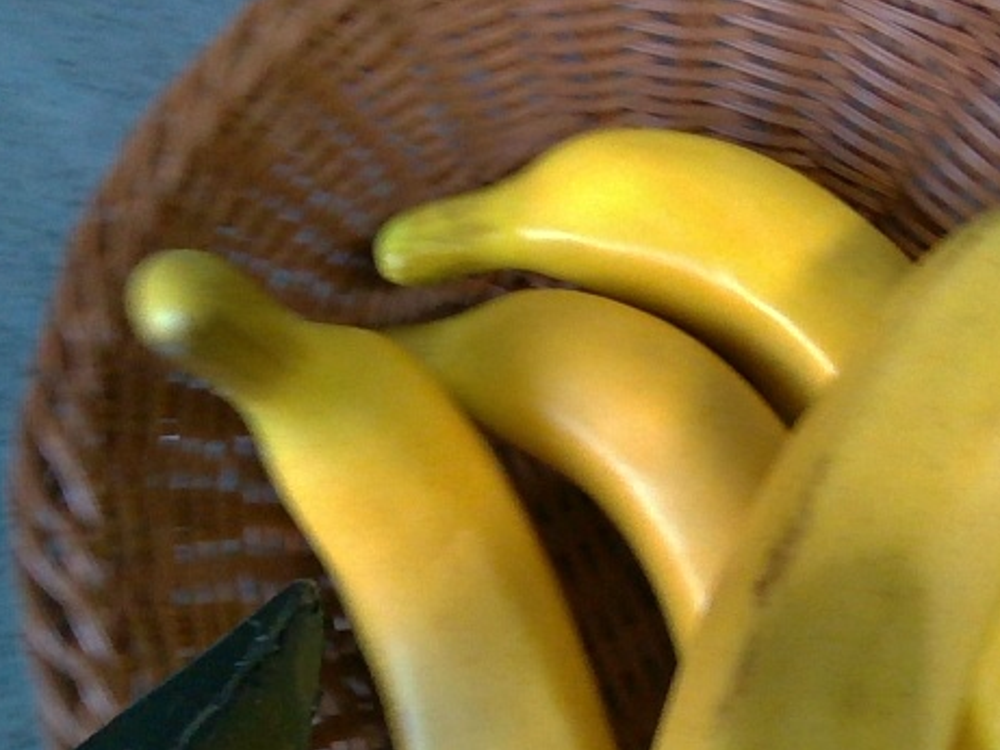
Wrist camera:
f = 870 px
> What planar move lines the claw up with the brown woven wicker basket at (855, 33), no forward motion (inches)? Round it.
right: 2in, up: 2in
> Give the along-axis distance from the fingertip plane to the brown woven wicker basket at (855, 33). [inches] Round it.
about 5in
